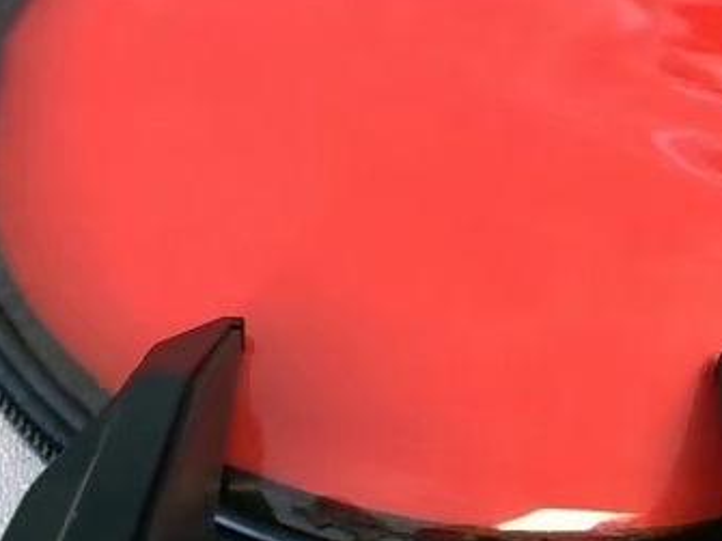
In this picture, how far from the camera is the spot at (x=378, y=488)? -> 11.9 centimeters
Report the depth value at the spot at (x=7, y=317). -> 13.3 centimeters
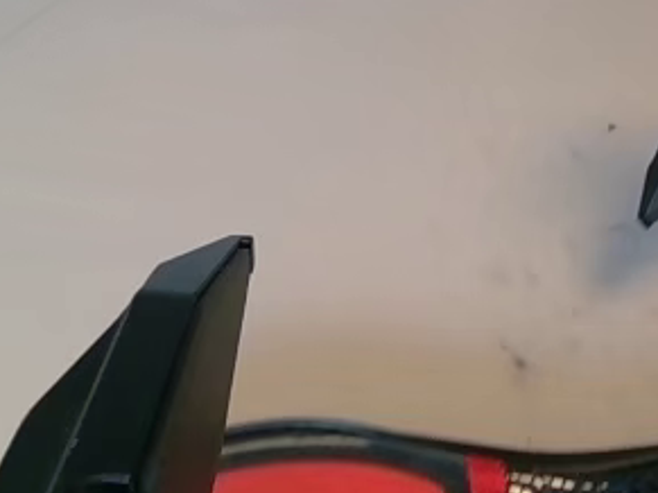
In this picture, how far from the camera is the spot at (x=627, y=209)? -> 39.8 centimeters
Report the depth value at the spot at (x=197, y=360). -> 10.0 centimeters
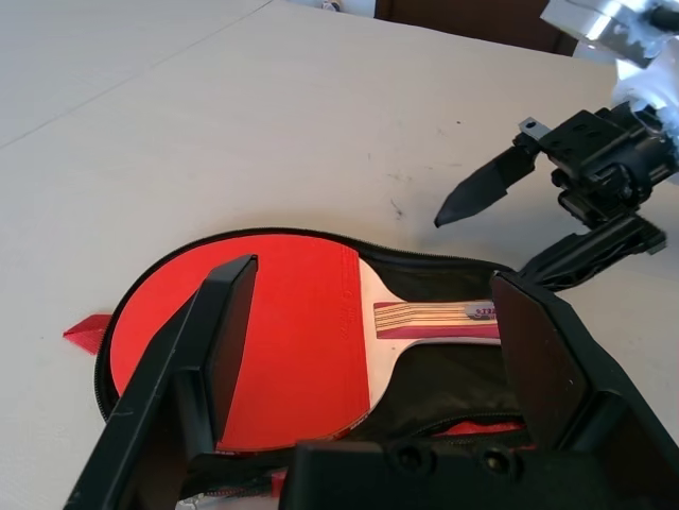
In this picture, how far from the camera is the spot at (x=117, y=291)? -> 29.0 centimeters
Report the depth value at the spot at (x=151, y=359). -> 8.0 centimeters
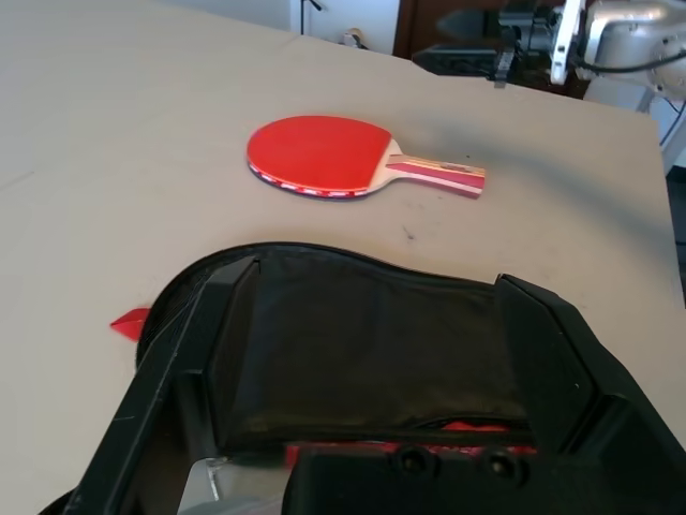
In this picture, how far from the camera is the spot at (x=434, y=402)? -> 26.3 centimeters
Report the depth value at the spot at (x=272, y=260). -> 33.8 centimeters
